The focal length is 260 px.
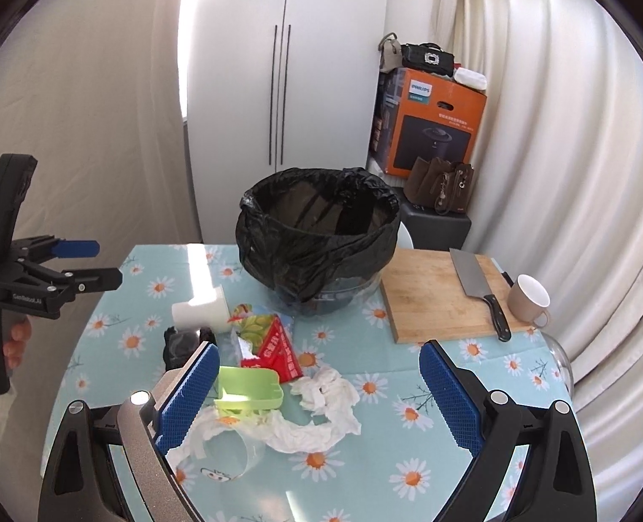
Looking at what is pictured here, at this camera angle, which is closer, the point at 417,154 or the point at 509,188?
the point at 509,188

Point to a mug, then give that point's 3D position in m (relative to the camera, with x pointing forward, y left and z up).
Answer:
(528,303), at (0.403, -0.426, -0.081)

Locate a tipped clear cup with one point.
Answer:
(222, 453)

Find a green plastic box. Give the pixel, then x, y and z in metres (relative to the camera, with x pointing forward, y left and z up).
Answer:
(248, 391), at (0.311, 0.099, -0.176)

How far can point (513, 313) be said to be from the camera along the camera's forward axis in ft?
1.473

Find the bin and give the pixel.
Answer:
(317, 228)

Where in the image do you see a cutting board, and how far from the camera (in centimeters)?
(431, 295), 48.2 centimeters

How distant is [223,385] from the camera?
12.06 inches

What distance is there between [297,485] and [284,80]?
1.445 meters

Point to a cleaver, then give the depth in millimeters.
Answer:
[480, 287], 502 millimeters

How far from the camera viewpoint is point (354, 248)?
319 mm

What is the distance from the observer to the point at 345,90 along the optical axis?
1115 mm

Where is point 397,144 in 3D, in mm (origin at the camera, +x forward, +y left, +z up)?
(1061, -344, 529)

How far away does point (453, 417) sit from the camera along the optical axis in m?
0.072

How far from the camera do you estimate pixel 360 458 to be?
25.9 centimetres

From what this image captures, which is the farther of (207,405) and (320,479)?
(207,405)

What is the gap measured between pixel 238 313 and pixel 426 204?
956 millimetres

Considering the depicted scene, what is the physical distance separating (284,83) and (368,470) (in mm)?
1439

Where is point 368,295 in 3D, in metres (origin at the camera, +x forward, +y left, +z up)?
(0.466, -0.085, -0.062)

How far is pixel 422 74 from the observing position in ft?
2.694

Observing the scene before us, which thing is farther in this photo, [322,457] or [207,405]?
[207,405]

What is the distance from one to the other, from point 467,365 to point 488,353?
6.5 centimetres

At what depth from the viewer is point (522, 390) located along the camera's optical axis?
327 mm
